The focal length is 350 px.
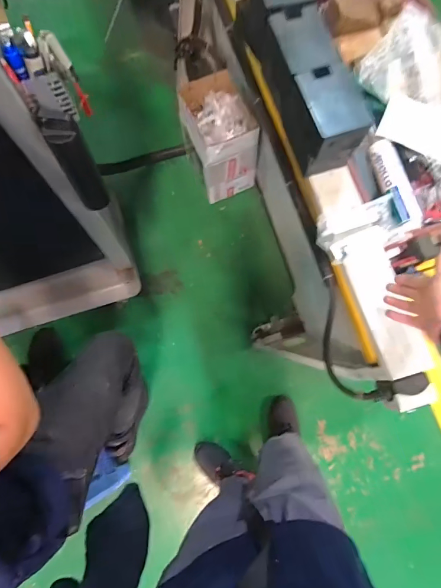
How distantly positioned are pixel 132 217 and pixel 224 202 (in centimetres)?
40.9

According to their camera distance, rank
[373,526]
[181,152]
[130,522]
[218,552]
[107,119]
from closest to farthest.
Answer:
[218,552] → [130,522] → [373,526] → [181,152] → [107,119]

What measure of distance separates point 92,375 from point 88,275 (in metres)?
0.551

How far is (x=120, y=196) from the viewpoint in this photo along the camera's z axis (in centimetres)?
158.4

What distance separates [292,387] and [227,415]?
0.892ft

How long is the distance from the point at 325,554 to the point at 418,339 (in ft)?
1.267

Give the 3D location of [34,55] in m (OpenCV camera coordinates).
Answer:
(-0.322, -0.412, 0.612)

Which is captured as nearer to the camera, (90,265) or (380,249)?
(380,249)

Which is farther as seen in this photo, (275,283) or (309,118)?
(275,283)

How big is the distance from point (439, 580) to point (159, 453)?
995 millimetres

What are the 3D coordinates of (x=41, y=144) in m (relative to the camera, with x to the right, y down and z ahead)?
(-0.361, -0.302, 0.712)

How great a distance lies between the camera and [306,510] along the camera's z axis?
0.540 meters

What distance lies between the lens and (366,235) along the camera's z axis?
0.673m

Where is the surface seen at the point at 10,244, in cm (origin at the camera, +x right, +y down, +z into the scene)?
(-61.1, -14.5, 102.7)

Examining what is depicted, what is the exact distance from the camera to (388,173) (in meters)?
0.751

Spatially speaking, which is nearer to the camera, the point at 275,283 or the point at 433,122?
the point at 433,122

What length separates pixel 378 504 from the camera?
4.146 ft

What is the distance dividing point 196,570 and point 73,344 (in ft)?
3.350

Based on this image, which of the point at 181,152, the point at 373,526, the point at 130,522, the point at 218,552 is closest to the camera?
the point at 218,552

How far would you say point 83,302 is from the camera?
1.316 m

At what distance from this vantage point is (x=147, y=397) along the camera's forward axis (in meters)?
1.334

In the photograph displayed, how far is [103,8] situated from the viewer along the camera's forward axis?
1.675 metres

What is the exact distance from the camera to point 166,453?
4.220 ft
